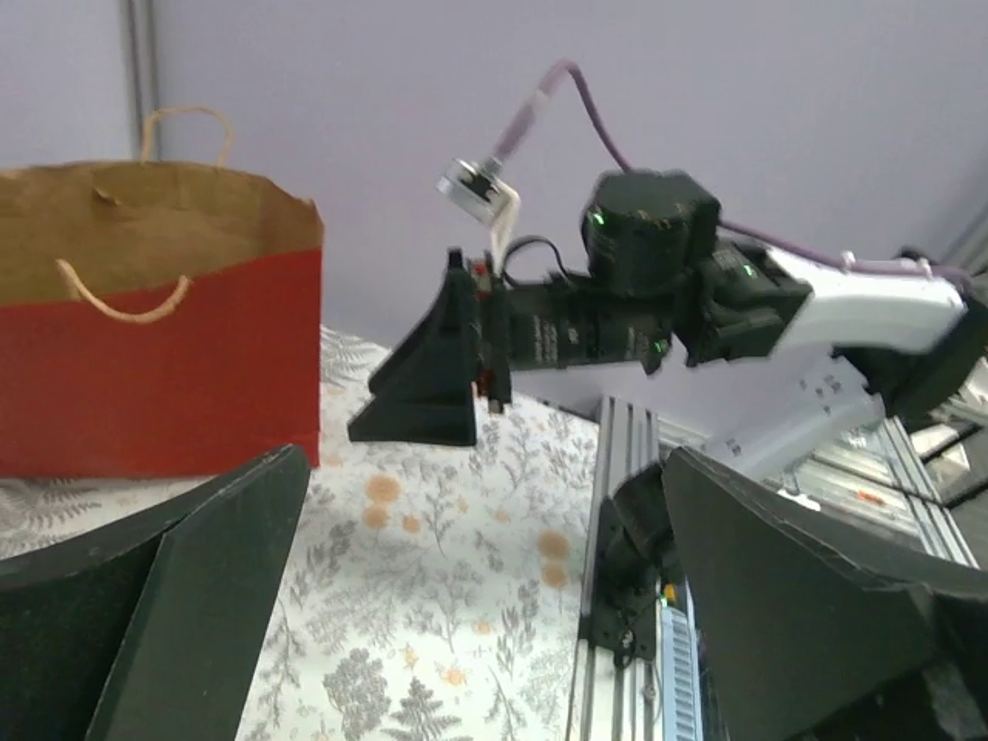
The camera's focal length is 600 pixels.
Along the approach axis, how far is the paper bag at [179, 377] ahead of the jaws (cm)? Answer in a sentence.
Looking down the gripper's axis, the fingertips are behind the paper bag at [179, 377] by 23.4 centimeters.
how far left or right do the fingers have to go to be in line with the paper bag at [179, 377]
Measure in cm. Answer in a sentence.
The lateral shift required before the jaws line up with the paper bag at [179, 377] is 25.7 centimeters left.
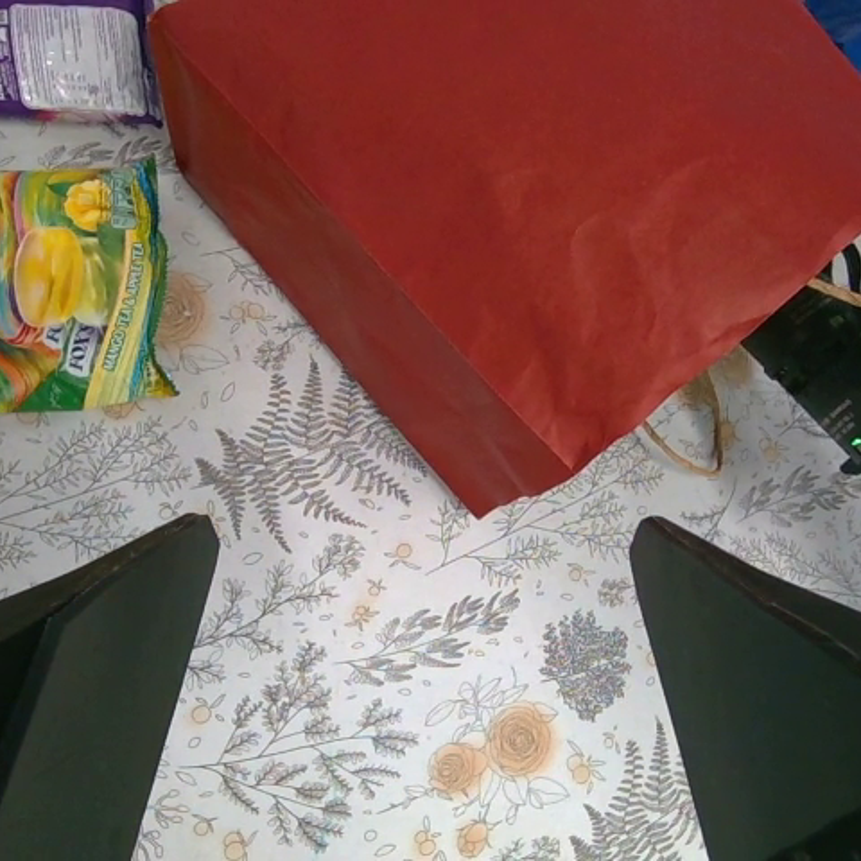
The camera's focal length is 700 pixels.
Along the approach axis, how far is the red bag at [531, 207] ahead of the jaws (cm)? Answer in a sentence.
Looking down the gripper's axis, the fingertips are behind the red bag by 16.9 centimeters.
how far left or right do the fingers have to go to be in line with the red bag
Measure in cm. Answer in a sentence.
The lateral shift required before the jaws line up with the red bag is 4.2 centimeters right.
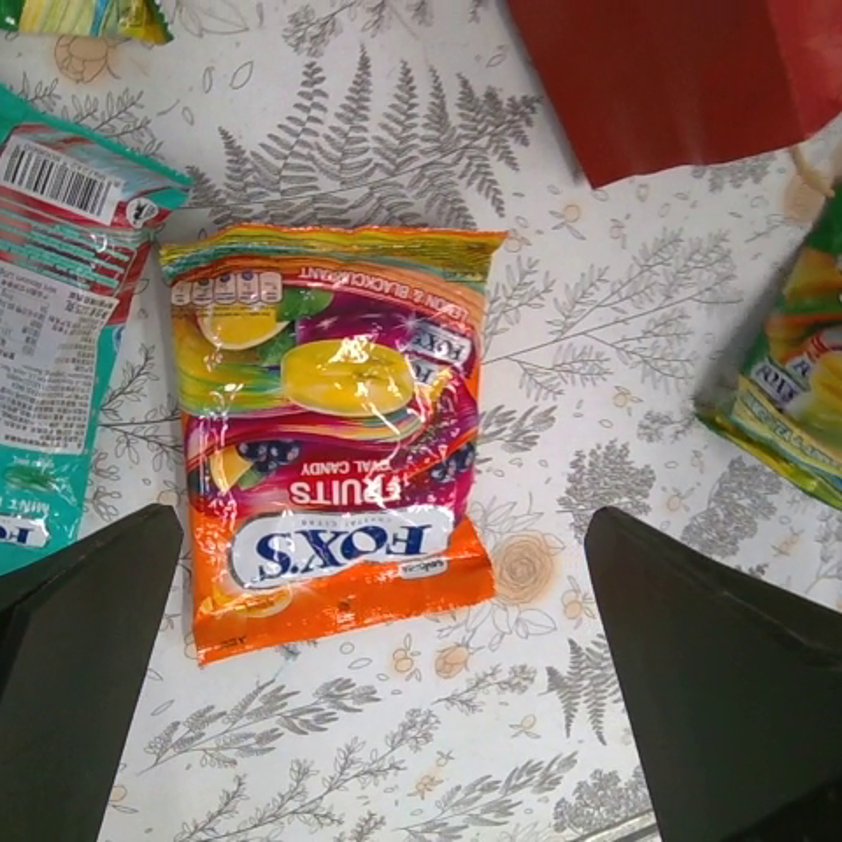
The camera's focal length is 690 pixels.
Along the approach axis, how far is the orange candy bag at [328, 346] ahead of the jaws (cm)? Answer in a sentence.
Looking down the gripper's axis, the fingertips are behind the orange candy bag by 11.3 centimeters.
how far left or right do the fingers have to go to be in line with the orange candy bag
Measure in cm. Answer in a sentence.
The lateral shift required before the jaws line up with the orange candy bag is 2.2 centimeters left.
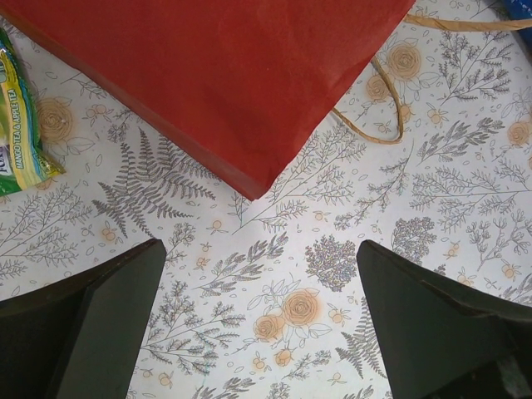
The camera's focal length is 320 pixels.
Along the approach axis, how far is the red bag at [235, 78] ahead of the jaws (cm)? Answer in a sentence.
Looking down the gripper's axis, the fingertips are behind the red bag by 8.7 centimeters.
how far left or right do the fingers have to go to be in line with the yellow-green candy packet
Measure in cm. Answer in a sentence.
The lateral shift required before the jaws line up with the yellow-green candy packet is 21.2 centimeters left.
